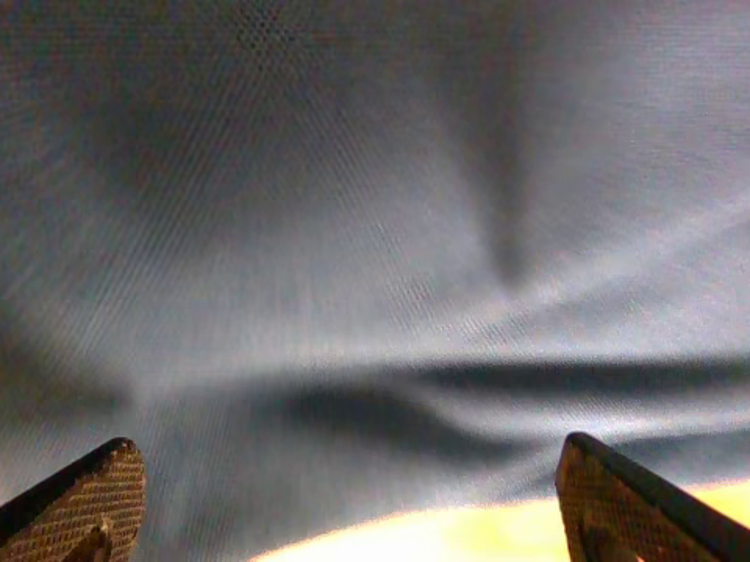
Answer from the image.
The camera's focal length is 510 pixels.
Q1. fingertips—the blue cloth at pixel (336,234) distance, in centimeters?
A1. 5.8

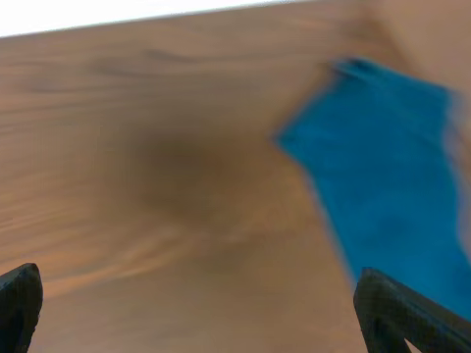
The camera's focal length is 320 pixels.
Q2. fingertips—the blue shirt at pixel (397,186) distance, in centimeters?
A2. 38.6

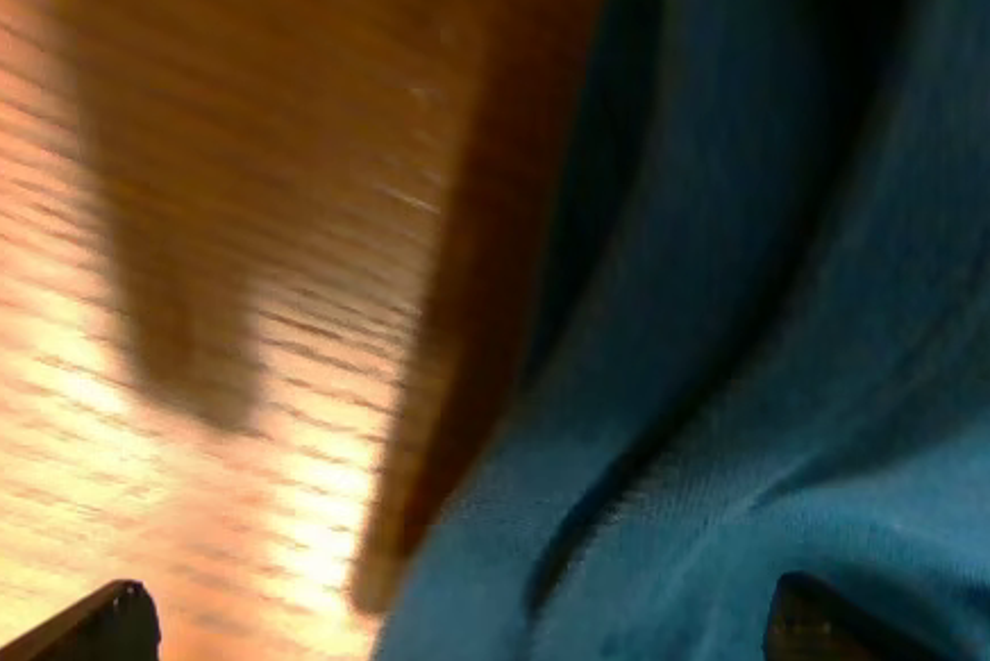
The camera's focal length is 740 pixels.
Q3. fingertips—the teal shirt at pixel (895,353) distance, in centimeters?
A3. 8.5

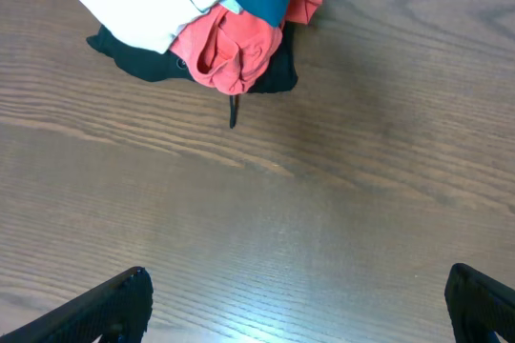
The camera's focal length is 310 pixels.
Q4. fingertips—the crumpled red garment at pixel (228,52) distance, in centimeters?
A4. 24.9

